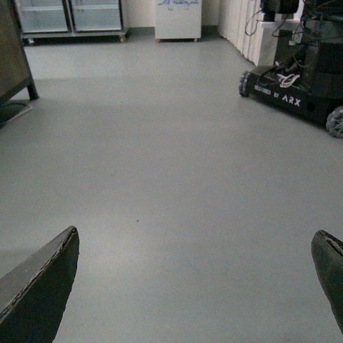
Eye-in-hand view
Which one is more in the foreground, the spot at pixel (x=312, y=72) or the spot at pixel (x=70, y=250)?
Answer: spot at pixel (x=70, y=250)
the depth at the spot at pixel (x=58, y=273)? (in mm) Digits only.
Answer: 82
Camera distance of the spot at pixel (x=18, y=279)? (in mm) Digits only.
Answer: 72
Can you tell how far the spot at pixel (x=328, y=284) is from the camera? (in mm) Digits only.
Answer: 89
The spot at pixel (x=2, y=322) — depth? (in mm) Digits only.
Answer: 61
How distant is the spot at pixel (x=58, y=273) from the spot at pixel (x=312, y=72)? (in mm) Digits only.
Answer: 1391
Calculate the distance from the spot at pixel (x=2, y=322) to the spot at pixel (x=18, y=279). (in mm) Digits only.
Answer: 12
